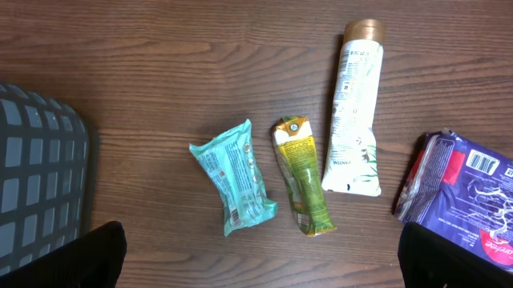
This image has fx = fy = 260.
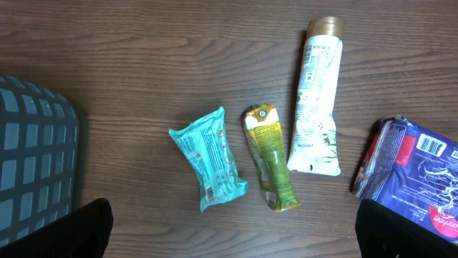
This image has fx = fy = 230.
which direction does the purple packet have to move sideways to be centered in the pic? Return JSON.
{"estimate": "left"}
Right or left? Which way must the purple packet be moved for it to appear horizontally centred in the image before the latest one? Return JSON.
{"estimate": "left"}
